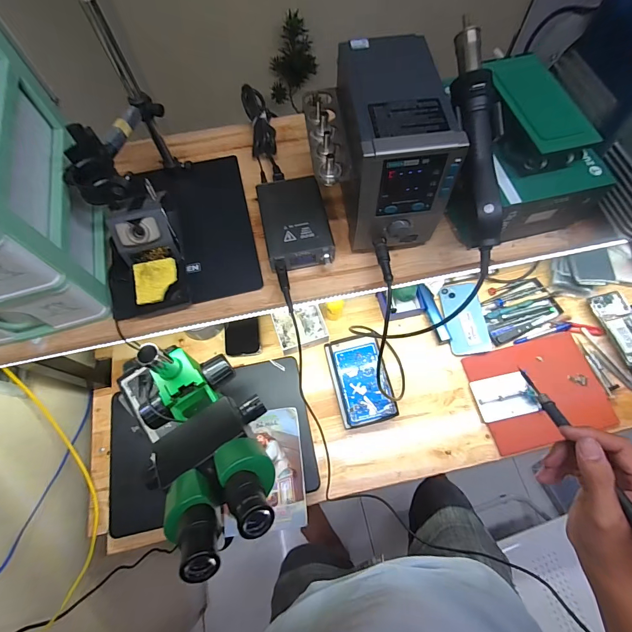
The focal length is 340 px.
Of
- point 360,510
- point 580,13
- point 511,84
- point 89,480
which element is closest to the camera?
point 511,84

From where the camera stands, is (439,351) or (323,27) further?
(323,27)

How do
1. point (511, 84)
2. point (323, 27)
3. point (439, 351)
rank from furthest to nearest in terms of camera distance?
point (323, 27)
point (439, 351)
point (511, 84)

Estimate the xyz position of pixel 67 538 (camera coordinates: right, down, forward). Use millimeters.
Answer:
(-430, 385, 596)

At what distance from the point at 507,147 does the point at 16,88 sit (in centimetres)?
55.4

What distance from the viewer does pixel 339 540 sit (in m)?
1.147

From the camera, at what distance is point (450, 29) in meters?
1.370

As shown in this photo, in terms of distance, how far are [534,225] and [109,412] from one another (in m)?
0.808

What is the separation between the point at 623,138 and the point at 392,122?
28.9cm

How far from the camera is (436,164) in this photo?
355 mm

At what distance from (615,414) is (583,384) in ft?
0.239

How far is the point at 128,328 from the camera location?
0.445 meters

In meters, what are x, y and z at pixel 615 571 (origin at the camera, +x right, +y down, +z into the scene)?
(0.252, 0.216, 0.291)

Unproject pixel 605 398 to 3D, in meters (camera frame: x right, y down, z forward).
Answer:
(0.561, 0.159, 0.667)

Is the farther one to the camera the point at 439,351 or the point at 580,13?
the point at 439,351

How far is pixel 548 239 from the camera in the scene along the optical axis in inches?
19.26

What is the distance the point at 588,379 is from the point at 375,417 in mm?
432

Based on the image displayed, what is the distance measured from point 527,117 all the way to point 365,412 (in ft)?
1.711

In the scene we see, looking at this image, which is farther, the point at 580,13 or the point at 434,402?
the point at 434,402

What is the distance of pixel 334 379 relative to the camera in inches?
27.77

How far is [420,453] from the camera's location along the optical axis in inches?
26.03

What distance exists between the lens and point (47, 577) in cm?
53.8

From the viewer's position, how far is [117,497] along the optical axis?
61.7cm
